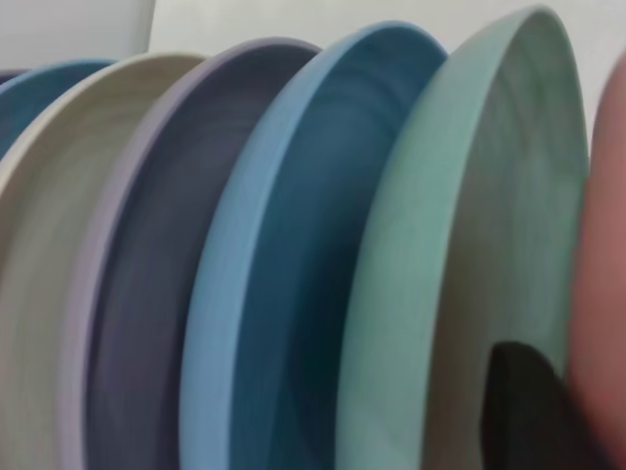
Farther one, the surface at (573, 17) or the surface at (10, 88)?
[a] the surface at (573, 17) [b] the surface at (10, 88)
a
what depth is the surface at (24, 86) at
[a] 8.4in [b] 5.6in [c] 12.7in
a
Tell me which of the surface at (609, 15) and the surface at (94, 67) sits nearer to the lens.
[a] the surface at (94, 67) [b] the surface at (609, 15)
a
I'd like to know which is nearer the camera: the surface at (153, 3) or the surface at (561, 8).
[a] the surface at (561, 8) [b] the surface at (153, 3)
a
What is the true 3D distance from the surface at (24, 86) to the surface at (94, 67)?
1.0in.
